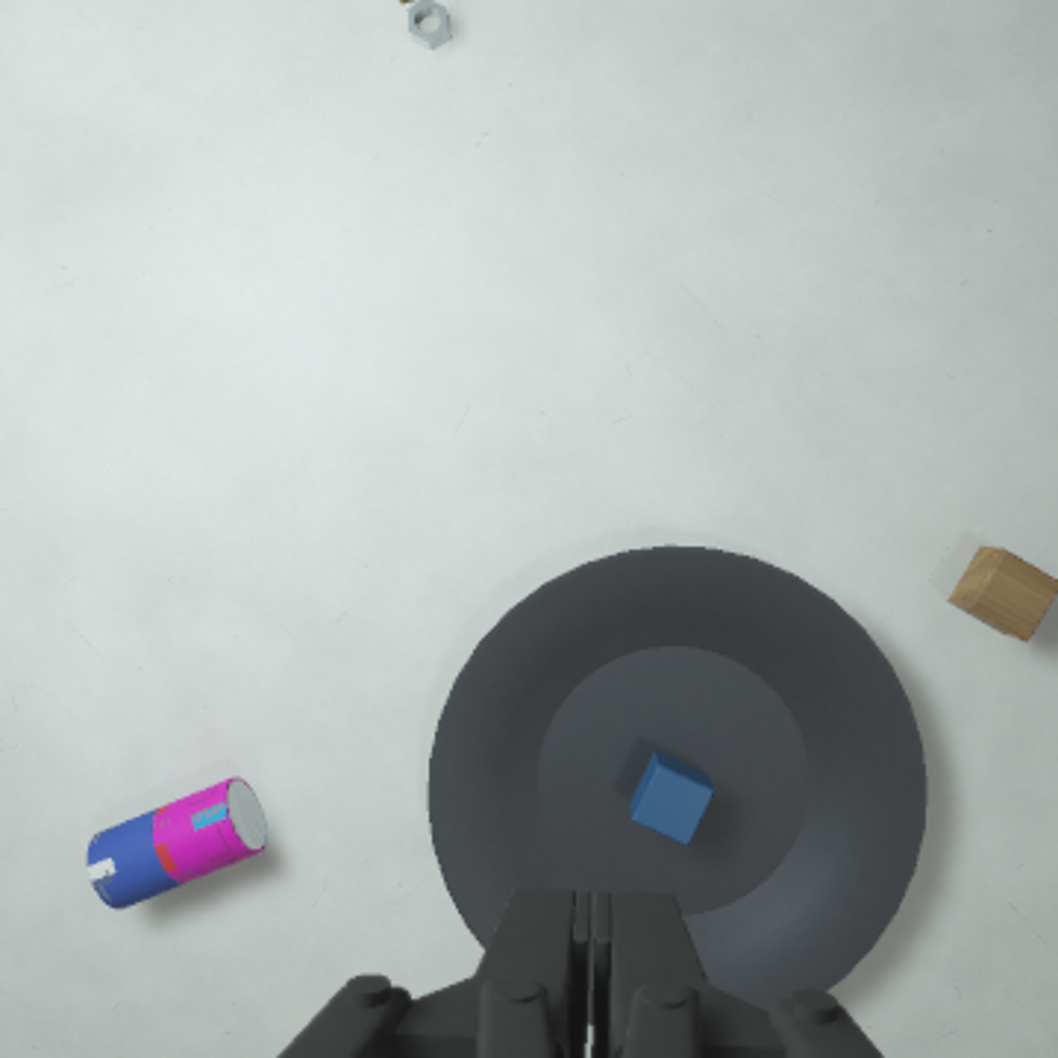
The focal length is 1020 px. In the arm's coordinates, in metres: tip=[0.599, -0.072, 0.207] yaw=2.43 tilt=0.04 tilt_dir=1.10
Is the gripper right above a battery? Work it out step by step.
Battery: at (177, 844)
Where the gripper would land: (594, 652)
Gap right in the picture ≈ -0.163 m
Gap up in the picture ≈ -0.077 m
Picture right, in the arm's axes = (cos(yaw), sin(yaw)) = (cos(2.43), sin(2.43)) = (-0.757, 0.653)
Picture up, in the arm's axes = (-sin(yaw), cos(yaw)) = (-0.653, -0.757)
Move = gap right × picture right + gap up × picture up = -0.163 × (-0.757, 0.653) + (-0.077) × (-0.653, -0.757) = (0.174, -0.048) m
Goal = tip + move = (0.599, -0.072) + (0.174, -0.048) = (0.773, -0.120) m
Distance to move = √(0.174² + (-0.048)²) = 0.180 m
Lined up (within 0.02 m)? 0.180 ≥ 0.02, so no
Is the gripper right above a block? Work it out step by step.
Block: at (671, 797)
Where the gripper would land: (594, 652)
Gap right in the picture ≈ 0.032 m
Gap up in the picture ≈ -0.054 m
Picture right, in the arm's axes = (cos(yaw), sin(yaw)) = (cos(2.43), sin(2.43)) = (-0.757, 0.653)
Picture up, in the arm's axes = (-sin(yaw), cos(yaw)) = (-0.653, -0.757)
Move = gap right × picture right + gap up × picture up = 0.032 × (-0.757, 0.653) + (-0.054) × (-0.653, -0.757) = (0.011, 0.062) m
Goal = tip + move = (0.599, -0.072) + (0.011, 0.062) = (0.610, -0.010) m
Distance to move = √(0.011² + 0.062²) = 0.063 m
Lined up (within 0.02 m)? 0.063 ≥ 0.02, so no
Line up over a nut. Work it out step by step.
Nut: at (418, 16)
Where the gripper would land: (594, 652)
Gap right in the picture ≈ -0.079 m
Gap up in the picture ≈ 0.262 m
Picture right, in the arm's axes = (cos(yaw), sin(yaw)) = (cos(2.43), sin(2.43)) = (-0.757, 0.653)
Picture up, in the arm's axes = (-sin(yaw), cos(yaw)) = (-0.653, -0.757)
Move = gap right × picture right + gap up × picture up = -0.079 × (-0.757, 0.653) + 0.262 × (-0.653, -0.757) = (-0.111, -0.250) m
Goal = tip + move = (0.599, -0.072) + (-0.111, -0.250) = (0.488, -0.322) m
Distance to move = √((-0.111)² + (-0.250)²) = 0.274 m
Already lined up (within 0.02 m)? 0.274 ≥ 0.02, so no
